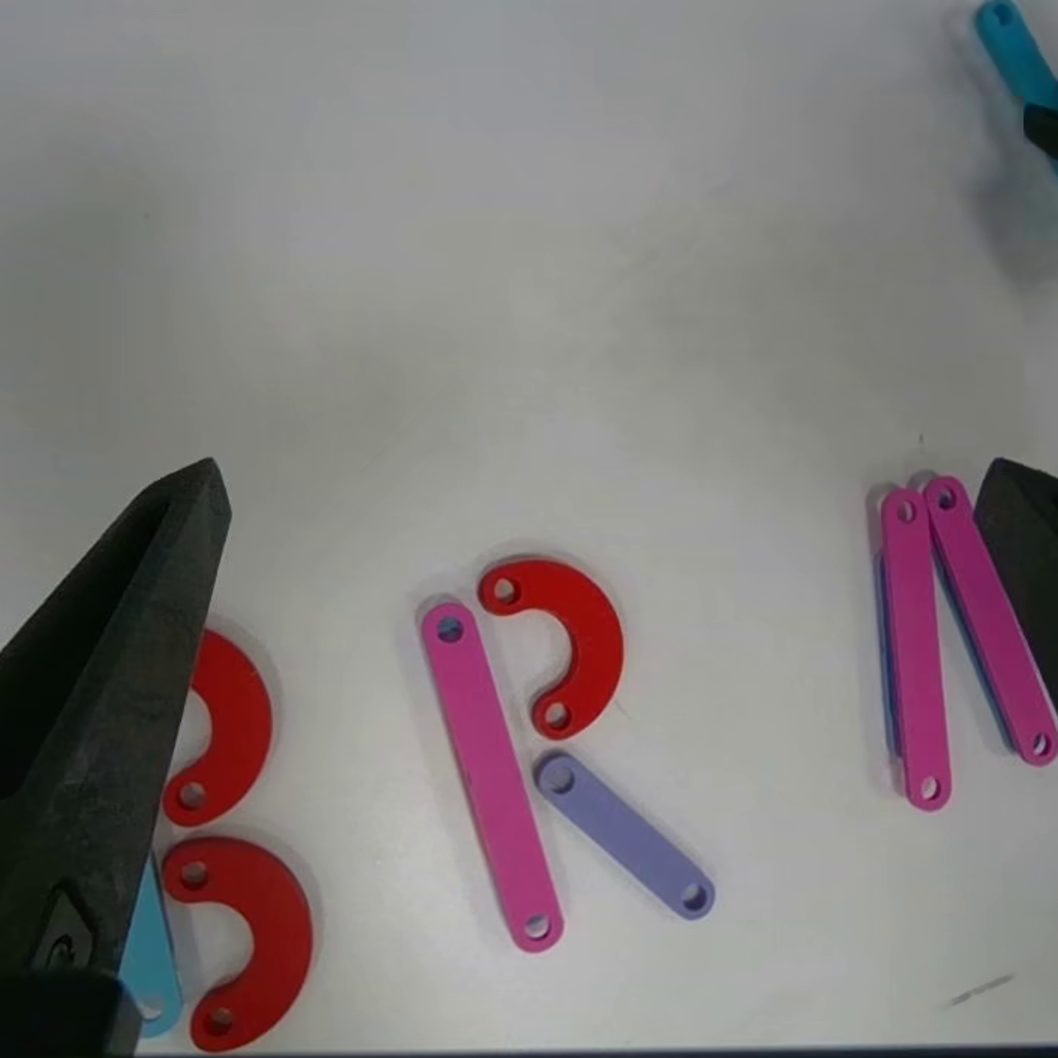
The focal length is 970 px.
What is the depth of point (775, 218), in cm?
39.9
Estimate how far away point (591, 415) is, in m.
0.376
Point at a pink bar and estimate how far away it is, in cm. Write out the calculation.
Position in the image: (454, 646)
Opposite edges: (442, 605), (543, 948)
Size in pixels = √((543 - 442)² + (948 - 605)²) = 358 px
Physical size ≈ 13.2 cm
Depth = focal length × physical size / size in pixels = 970 × 13.2 / 358 = 35.8 cm
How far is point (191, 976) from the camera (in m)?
0.332
